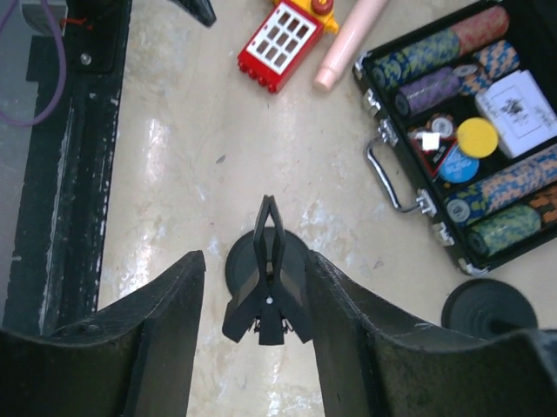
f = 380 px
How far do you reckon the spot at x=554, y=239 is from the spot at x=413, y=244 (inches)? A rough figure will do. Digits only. 7
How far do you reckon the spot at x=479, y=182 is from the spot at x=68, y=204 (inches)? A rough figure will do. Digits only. 20
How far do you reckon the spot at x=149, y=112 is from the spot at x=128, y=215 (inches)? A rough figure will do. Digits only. 5
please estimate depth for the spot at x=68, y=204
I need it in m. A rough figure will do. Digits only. 0.47
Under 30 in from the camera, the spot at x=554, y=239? yes
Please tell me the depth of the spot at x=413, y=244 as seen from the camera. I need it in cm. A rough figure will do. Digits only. 48
